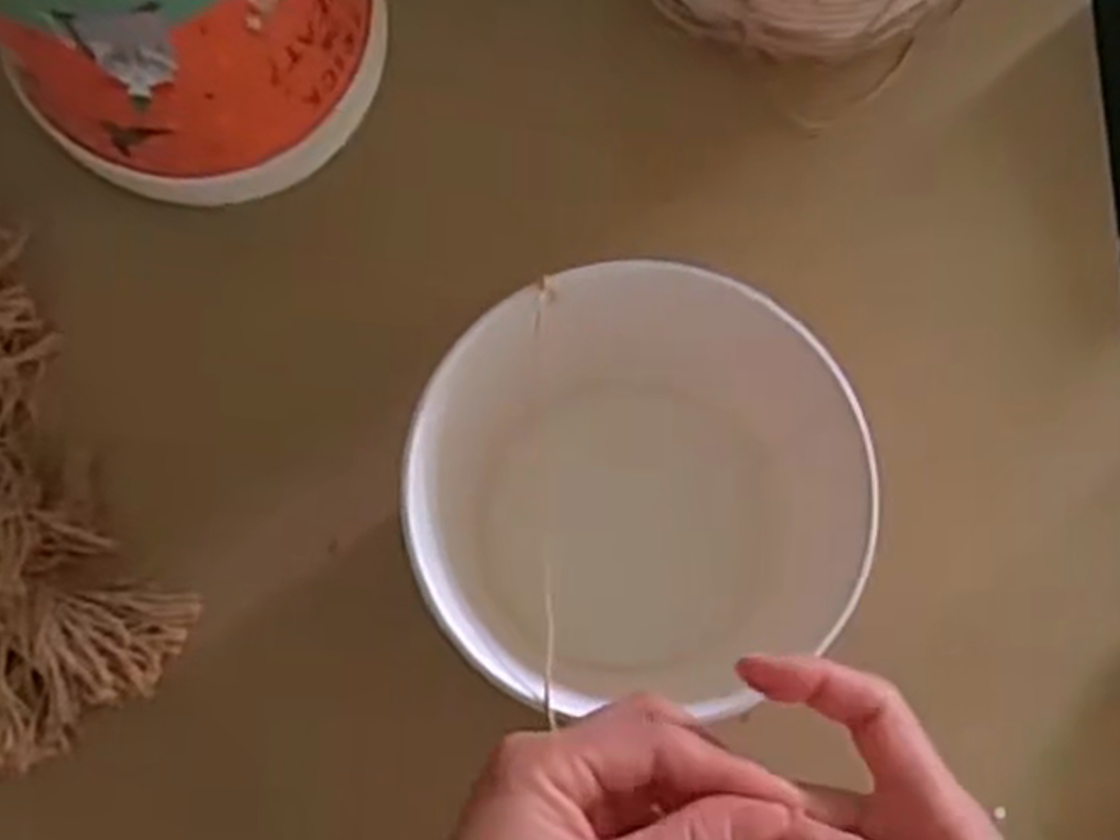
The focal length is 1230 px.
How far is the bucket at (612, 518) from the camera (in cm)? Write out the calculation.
Edges: (401, 491), (879, 491)
True span ≈ 18.9 cm
Span in pixels = 879 − 401 = 478 px
Distance from the camera = focal length × true span ÷ span in pixels = 1230 × 18.9 ÷ 478 = 48.6 cm
